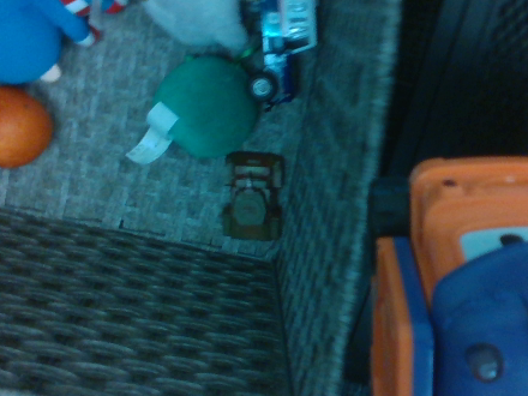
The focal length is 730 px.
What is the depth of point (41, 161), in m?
0.640
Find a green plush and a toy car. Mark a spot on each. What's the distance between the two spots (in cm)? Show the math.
Green plush: pixel (205, 90), depth ≈ 59.4 cm
Toy car: pixel (253, 213), depth ≈ 64.3 cm
Difference in the image plane ≈ 10.9 cm
Depth difference = 64.3 - 59.4 = 4.9 cm
Distance = sqrt(difference in the image plane^2 + depth difference^2) = sqrt(10.9^2 + 4.9^2) = 12.0 cm
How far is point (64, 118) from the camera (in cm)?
63.2
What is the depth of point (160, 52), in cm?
61.9
